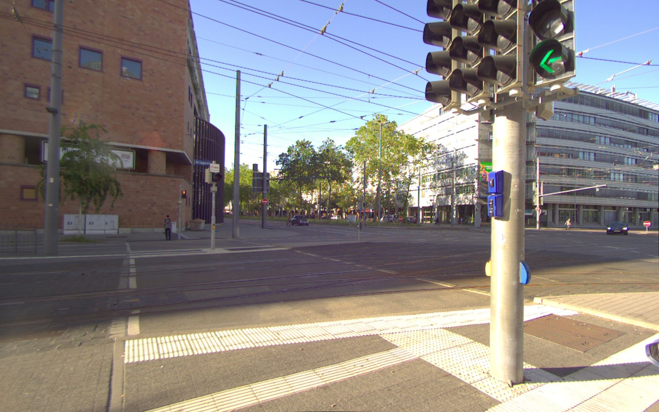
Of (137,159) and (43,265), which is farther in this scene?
(137,159)

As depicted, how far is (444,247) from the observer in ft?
50.9

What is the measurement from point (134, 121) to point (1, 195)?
31.0ft

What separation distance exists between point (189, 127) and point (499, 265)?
35944 mm

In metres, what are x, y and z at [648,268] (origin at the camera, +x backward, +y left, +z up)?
(-9.78, -9.17, -1.68)

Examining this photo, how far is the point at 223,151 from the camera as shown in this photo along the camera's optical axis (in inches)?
1863

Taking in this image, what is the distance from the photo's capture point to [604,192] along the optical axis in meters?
65.3

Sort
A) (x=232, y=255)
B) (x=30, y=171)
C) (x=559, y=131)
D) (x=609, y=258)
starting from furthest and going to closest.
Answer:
(x=559, y=131), (x=30, y=171), (x=609, y=258), (x=232, y=255)

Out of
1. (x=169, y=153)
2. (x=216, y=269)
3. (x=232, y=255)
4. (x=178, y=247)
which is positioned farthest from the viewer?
(x=169, y=153)

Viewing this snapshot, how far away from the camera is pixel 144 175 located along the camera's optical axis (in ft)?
87.4

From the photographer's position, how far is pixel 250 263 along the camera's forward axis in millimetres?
9835

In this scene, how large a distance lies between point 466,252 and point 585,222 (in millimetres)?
66353

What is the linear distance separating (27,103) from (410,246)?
2656cm

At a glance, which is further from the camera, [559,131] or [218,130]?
[559,131]

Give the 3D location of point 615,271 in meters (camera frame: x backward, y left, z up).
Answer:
(-9.44, -7.91, -1.68)

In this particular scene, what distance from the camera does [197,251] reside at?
496 inches

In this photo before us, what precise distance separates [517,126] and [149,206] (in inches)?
1134

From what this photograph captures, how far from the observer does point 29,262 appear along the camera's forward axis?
9.33m

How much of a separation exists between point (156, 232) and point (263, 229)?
372 inches

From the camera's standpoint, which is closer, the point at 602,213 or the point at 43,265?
the point at 43,265

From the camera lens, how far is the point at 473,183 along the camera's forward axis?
60635mm

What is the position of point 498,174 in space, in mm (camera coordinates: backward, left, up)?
(-2986, -1473, 291)

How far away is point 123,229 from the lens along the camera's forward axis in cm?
2542
